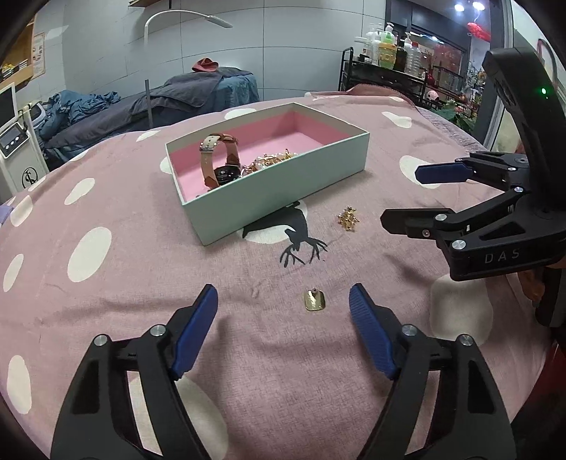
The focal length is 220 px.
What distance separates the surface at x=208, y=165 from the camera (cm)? 20.5
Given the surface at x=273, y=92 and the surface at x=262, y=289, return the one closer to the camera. surface at x=262, y=289
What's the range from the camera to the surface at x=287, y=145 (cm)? 29.1
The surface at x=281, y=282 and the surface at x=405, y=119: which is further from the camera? surface at x=405, y=119
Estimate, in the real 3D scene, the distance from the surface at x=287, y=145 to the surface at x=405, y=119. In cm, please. 27.0
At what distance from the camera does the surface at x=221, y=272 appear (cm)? 15.3
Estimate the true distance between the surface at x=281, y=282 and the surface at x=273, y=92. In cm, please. 141.7
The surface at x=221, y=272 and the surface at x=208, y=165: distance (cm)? 11.4
